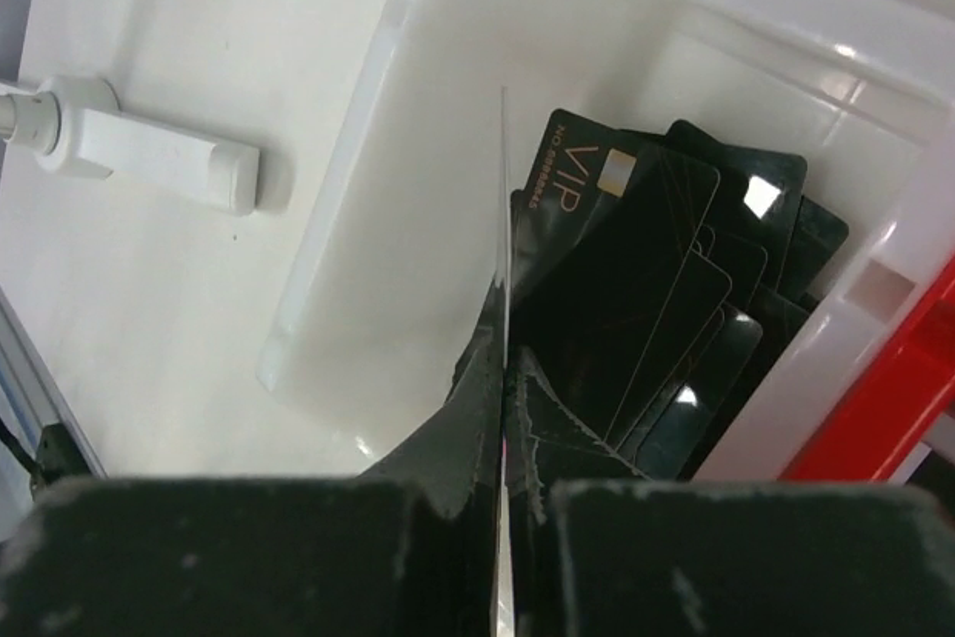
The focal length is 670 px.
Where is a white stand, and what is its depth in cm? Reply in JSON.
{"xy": [65, 120], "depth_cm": 36.5}
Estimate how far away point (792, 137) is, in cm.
16.6
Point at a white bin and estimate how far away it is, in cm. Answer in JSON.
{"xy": [635, 23], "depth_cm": 18.2}
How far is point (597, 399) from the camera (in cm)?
18.3
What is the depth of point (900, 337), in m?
0.092
